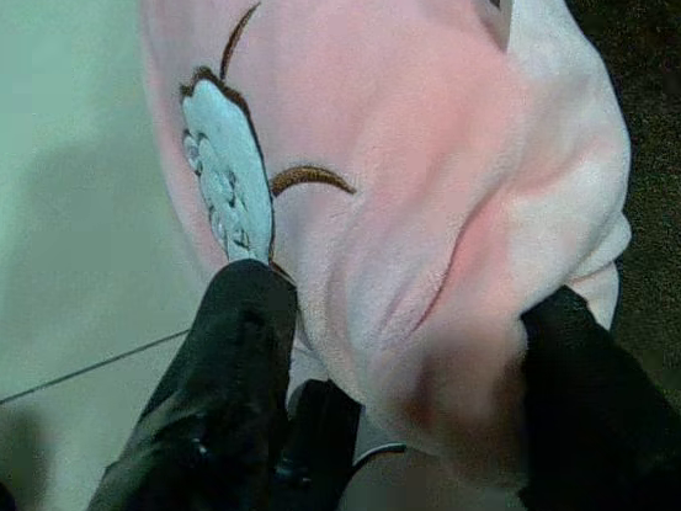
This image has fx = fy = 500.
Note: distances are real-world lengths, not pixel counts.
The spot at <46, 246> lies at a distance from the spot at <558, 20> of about 50.8 centimeters.
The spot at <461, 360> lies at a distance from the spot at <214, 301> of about 3.7 centimeters.
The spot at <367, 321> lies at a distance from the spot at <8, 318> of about 50.4 centimeters.
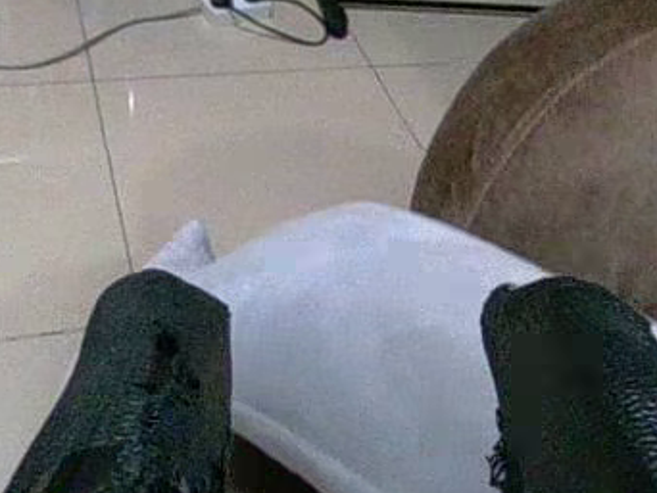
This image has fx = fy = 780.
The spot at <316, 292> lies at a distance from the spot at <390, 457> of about 10.7 centimeters.
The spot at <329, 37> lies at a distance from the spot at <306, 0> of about 13.9 centimeters.
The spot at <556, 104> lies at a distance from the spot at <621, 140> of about 5.2 centimeters.
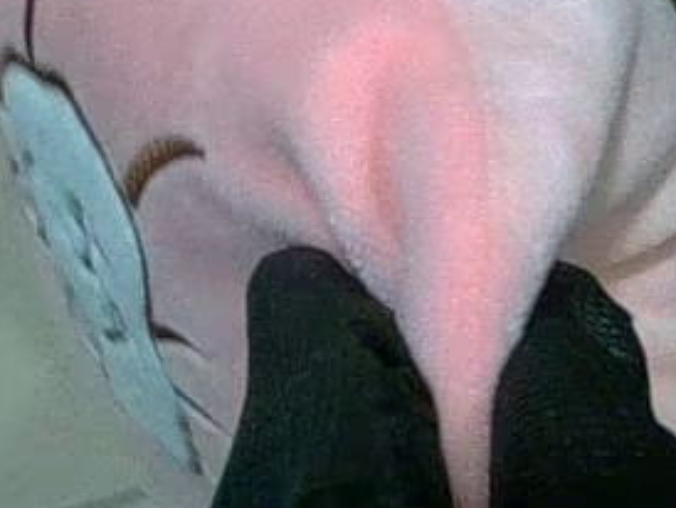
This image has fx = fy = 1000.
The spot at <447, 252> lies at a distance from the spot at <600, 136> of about 2.1 centimeters.
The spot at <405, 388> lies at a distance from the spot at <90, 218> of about 10.6 centimeters.
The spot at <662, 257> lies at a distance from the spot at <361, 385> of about 5.3 centimeters.
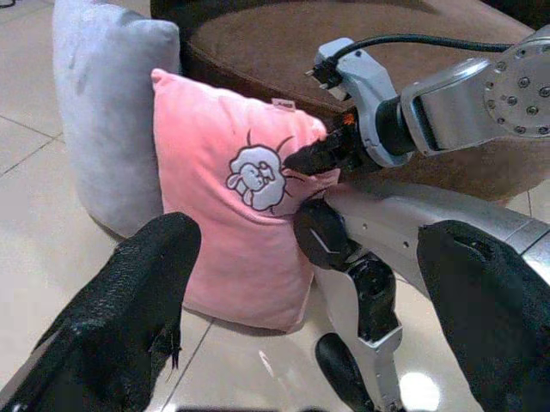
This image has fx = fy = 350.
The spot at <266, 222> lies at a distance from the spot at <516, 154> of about 34.3 centimeters.
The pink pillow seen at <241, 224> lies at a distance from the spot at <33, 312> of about 40.8 centimeters.
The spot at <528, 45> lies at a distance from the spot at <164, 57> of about 40.6 centimeters.
